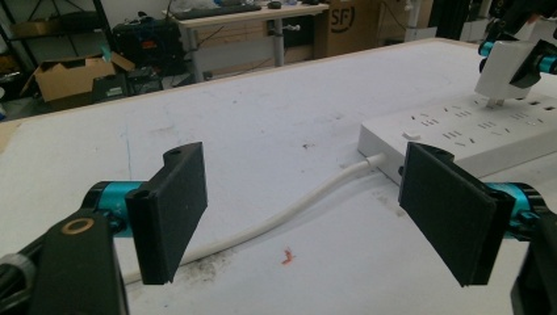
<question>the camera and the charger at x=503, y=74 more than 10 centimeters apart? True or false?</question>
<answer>True.</answer>
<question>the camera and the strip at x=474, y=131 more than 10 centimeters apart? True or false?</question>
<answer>True.</answer>
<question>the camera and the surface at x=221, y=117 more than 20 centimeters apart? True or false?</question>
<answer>True.</answer>
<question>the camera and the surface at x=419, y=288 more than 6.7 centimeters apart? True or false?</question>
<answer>True.</answer>
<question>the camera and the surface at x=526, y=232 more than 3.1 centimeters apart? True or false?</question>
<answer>True.</answer>
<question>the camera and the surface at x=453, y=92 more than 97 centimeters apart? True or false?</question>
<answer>False.</answer>
